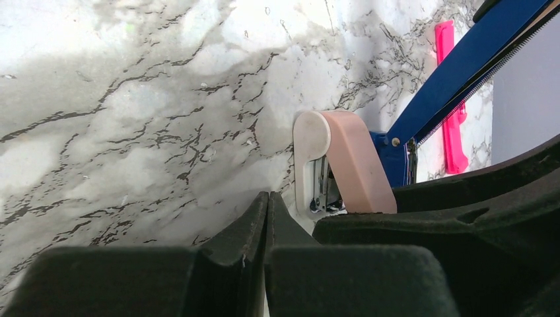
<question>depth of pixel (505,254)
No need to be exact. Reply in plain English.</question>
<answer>Somewhere near 3 inches.</answer>
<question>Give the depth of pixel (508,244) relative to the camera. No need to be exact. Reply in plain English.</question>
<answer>I'd say 3 inches.</answer>
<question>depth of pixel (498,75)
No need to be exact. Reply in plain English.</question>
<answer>About 17 inches from the camera.</answer>
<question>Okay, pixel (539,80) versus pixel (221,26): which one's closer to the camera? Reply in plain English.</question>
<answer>Pixel (221,26) is closer.</answer>
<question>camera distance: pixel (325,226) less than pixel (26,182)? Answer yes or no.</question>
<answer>No</answer>
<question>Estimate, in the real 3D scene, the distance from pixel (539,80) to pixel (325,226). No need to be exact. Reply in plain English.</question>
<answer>Estimated: 18 inches.</answer>
